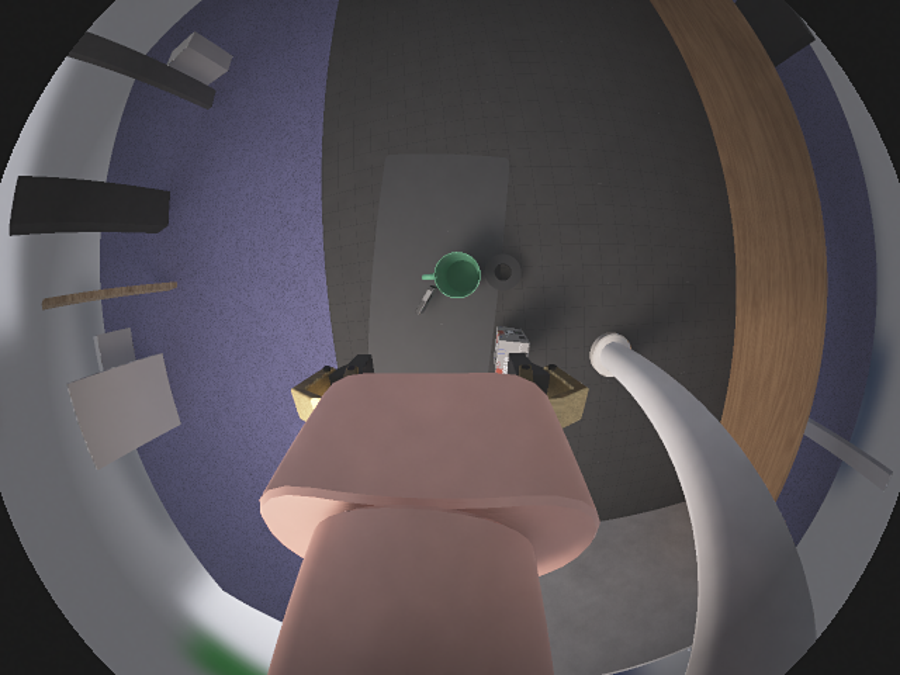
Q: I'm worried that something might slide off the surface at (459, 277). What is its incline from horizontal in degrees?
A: 0 deg
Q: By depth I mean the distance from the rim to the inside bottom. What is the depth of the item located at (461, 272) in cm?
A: 8.7 centimetres
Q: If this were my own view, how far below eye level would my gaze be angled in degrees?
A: 77 deg
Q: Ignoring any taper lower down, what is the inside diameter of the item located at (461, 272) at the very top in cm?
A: 7.4 centimetres
